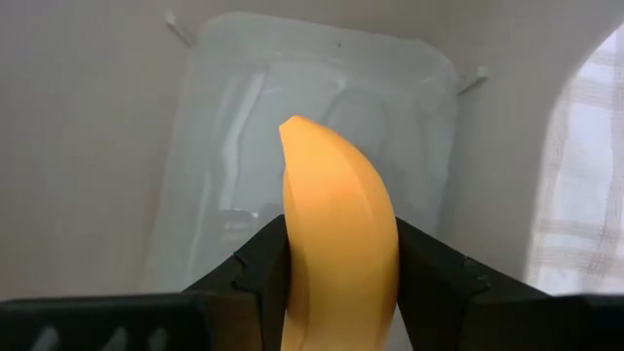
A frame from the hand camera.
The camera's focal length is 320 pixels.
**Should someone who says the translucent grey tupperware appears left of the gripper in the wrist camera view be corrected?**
no

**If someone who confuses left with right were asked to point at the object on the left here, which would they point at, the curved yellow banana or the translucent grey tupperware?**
the curved yellow banana

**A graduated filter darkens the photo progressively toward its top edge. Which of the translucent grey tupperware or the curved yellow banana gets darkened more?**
the translucent grey tupperware

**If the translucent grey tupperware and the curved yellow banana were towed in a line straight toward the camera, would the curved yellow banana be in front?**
yes

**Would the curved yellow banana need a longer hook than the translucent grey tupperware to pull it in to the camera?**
no

